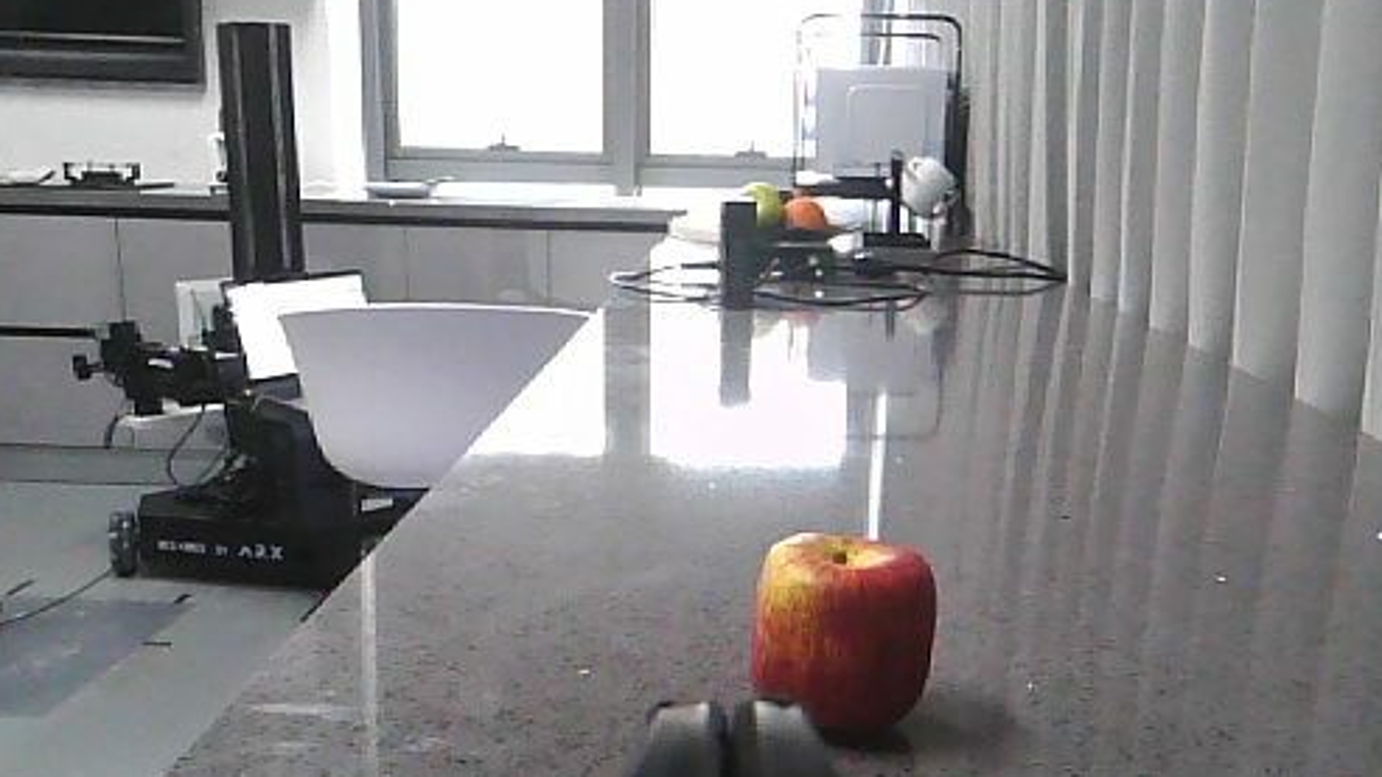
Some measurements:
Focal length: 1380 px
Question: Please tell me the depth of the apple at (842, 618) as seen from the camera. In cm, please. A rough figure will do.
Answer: I'd say 49 cm.

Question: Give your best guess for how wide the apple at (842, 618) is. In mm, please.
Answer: 63 mm wide.

